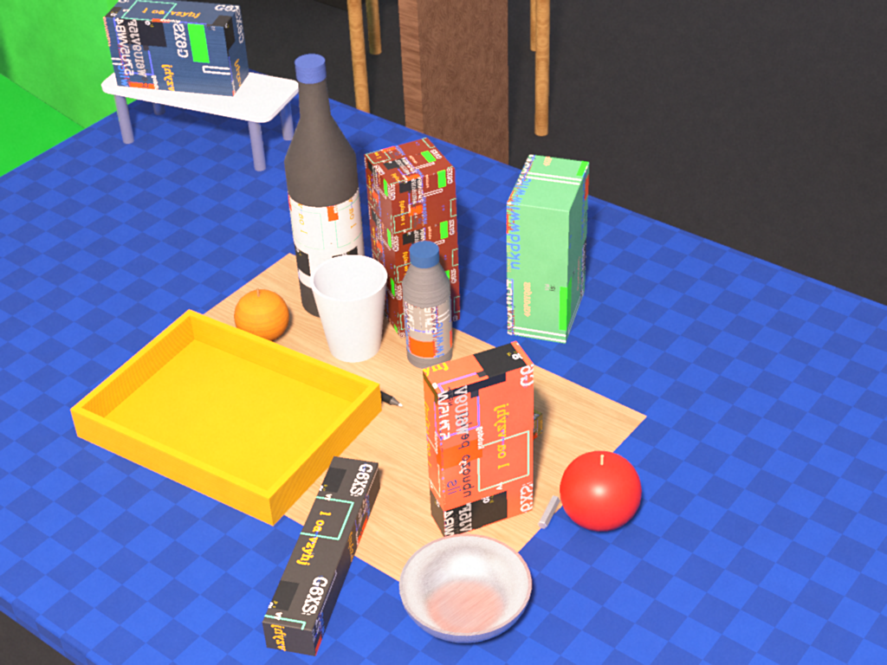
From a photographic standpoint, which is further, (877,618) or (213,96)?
(213,96)

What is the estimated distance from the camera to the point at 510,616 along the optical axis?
122.5 centimetres

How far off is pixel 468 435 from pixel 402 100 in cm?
201.5

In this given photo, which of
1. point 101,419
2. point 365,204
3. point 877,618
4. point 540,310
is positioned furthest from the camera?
point 365,204

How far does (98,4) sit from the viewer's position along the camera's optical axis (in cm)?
266.8

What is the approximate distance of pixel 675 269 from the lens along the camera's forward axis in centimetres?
162.4

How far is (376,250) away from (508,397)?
0.355 meters

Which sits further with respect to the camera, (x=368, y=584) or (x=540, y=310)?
(x=540, y=310)

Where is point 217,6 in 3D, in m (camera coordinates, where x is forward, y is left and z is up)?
(1.785, 0.286, 0.413)

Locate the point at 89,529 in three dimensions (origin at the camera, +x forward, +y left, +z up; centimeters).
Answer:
(133.9, 33.6, -18.7)

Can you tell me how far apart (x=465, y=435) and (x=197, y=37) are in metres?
0.766

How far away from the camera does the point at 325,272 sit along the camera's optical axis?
4.935 ft

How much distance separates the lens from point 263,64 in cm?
330.9

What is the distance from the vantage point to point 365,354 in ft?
4.957

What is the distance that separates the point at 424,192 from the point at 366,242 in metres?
0.258

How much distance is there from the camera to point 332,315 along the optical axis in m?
1.469

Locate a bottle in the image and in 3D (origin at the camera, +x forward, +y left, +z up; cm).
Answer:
(427, 307), at (144.9, 1.6, 2.5)

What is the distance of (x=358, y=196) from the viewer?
1.507 metres
